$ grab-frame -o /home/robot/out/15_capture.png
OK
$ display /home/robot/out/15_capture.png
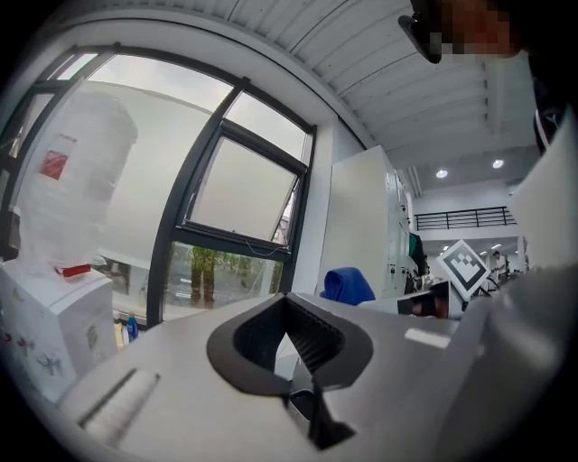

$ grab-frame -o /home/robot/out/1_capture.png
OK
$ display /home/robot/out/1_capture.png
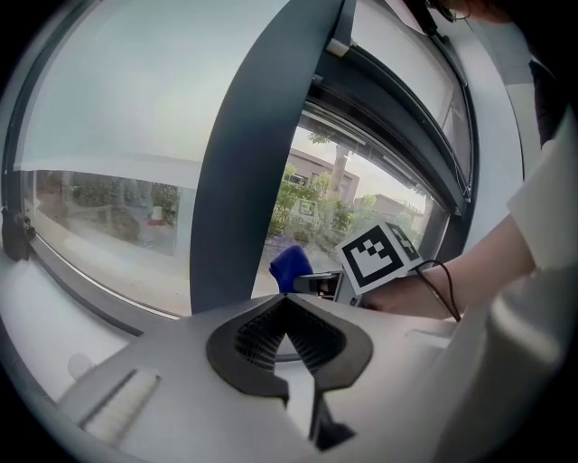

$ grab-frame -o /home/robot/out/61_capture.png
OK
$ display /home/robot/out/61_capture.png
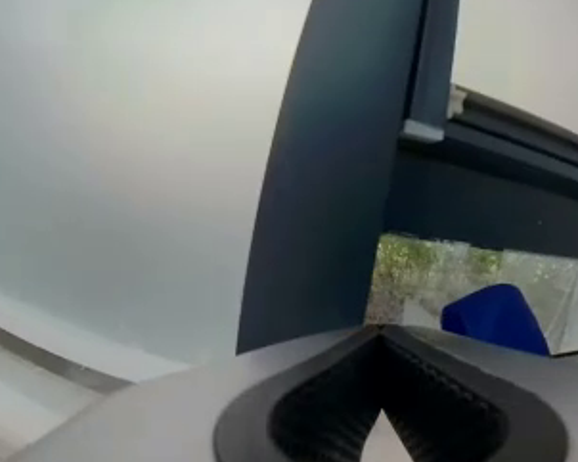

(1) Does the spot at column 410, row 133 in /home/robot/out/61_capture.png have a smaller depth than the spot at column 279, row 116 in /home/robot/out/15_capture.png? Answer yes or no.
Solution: yes
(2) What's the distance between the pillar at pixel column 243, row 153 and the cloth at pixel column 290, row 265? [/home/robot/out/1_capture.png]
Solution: about 20 centimeters
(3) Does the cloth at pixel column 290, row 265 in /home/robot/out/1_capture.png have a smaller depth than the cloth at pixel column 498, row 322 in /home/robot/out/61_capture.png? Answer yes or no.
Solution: no
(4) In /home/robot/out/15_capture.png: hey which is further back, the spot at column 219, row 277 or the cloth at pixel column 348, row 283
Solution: the spot at column 219, row 277
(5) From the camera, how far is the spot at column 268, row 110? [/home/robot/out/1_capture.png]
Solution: about 10 centimeters
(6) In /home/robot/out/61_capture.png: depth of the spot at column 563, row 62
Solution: about 36 centimeters
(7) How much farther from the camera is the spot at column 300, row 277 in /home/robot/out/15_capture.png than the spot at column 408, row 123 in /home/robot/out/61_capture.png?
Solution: 83 centimeters
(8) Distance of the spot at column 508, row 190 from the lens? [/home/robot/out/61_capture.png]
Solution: about 20 centimeters
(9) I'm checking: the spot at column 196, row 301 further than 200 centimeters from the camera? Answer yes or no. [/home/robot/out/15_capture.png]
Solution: no
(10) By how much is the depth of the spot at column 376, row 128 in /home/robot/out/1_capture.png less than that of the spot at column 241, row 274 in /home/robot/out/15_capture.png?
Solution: 102 centimeters
